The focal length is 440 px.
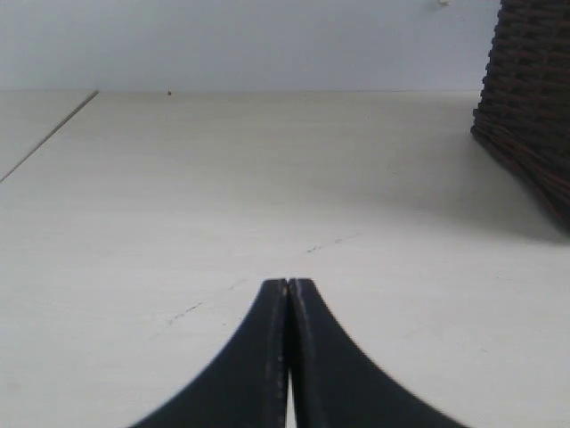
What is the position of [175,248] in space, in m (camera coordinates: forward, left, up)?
(0.382, 0.094, -0.047)

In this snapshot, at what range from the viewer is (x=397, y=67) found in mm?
637

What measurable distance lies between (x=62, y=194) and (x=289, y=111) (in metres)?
0.303

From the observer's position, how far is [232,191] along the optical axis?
453 mm

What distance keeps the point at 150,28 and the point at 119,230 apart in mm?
343

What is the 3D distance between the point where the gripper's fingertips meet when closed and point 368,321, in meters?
0.211

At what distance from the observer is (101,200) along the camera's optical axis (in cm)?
44.4

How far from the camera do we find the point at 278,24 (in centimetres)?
60.9

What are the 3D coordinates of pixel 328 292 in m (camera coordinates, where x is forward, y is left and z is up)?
(0.337, -0.034, -0.075)

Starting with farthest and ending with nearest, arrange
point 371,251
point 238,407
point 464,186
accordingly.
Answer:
point 464,186, point 371,251, point 238,407

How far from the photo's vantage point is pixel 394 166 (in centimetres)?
48.4

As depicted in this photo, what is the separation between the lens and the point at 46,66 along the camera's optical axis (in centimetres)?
65.6

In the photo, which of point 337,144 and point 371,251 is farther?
point 337,144

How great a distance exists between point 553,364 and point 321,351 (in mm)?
274

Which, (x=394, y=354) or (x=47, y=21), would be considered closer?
(x=394, y=354)

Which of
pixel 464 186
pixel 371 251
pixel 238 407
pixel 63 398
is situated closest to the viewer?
pixel 238 407

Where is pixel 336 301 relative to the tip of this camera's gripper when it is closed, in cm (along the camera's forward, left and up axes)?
(20.9, -3.8, -4.9)

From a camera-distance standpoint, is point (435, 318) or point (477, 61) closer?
point (435, 318)

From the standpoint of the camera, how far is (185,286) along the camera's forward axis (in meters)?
0.346

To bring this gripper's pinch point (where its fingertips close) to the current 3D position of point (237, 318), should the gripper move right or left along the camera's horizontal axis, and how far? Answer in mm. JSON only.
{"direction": "left", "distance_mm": 35}

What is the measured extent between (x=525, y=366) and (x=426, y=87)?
46.0 centimetres

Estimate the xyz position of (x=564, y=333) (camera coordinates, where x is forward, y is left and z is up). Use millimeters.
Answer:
(301, -191, -95)

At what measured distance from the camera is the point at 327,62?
0.637m

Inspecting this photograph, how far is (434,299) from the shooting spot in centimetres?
32.9

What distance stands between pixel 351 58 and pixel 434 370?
46.6 centimetres

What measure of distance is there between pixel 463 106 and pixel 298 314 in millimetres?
585

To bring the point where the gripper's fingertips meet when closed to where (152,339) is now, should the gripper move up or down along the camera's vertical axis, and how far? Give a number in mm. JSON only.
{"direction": "down", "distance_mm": 68}
